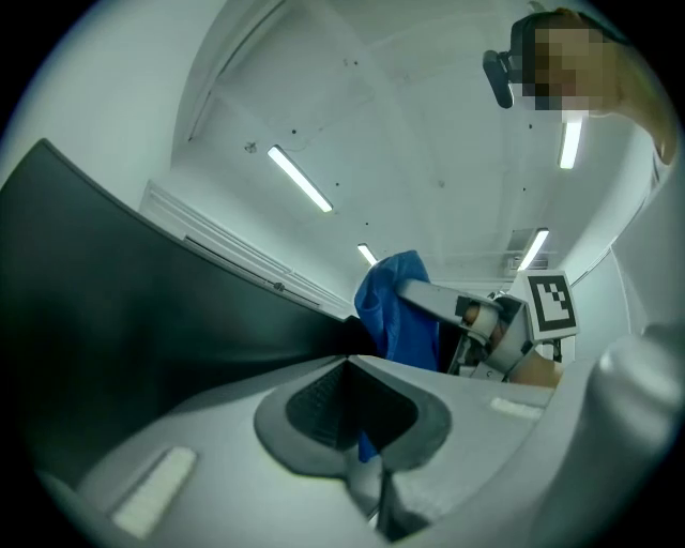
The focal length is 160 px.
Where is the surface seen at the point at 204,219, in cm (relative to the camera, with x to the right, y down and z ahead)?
(-208.4, -82.4, 191.1)

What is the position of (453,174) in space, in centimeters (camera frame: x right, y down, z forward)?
(157.0, -143.8, 184.3)

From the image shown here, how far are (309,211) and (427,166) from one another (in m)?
2.30

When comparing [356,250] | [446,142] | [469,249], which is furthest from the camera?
[356,250]

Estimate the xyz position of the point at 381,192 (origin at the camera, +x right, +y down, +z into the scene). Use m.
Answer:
(0.634, -1.400, 2.519)

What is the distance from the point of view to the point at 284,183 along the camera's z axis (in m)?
2.63

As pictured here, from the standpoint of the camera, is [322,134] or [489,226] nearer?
[322,134]

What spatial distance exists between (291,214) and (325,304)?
2.48m

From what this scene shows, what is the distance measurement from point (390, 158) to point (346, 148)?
0.64 m

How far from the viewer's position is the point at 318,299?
4127 millimetres

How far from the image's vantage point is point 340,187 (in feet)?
8.57

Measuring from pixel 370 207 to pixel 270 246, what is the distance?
6.817ft

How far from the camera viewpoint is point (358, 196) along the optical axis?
271.3 cm

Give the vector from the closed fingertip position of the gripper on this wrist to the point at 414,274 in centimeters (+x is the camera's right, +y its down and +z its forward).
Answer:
(7.2, -5.4, 6.4)

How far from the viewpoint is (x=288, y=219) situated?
3.29 metres

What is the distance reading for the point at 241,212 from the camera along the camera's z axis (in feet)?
8.24

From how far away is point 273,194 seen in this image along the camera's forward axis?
9.361ft

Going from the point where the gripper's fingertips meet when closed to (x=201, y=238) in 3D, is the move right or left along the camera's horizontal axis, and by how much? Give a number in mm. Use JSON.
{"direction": "left", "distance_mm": 2314}

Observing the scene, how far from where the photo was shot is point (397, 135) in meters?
1.62

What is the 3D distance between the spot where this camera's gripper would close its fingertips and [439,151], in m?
2.58

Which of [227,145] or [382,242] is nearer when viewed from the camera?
[227,145]

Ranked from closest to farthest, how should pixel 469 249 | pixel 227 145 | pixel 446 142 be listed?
1. pixel 446 142
2. pixel 227 145
3. pixel 469 249

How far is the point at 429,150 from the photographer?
166.6cm

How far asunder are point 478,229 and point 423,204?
124.1 cm

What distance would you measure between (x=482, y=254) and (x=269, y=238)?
15.029 ft

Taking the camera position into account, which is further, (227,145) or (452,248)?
(452,248)
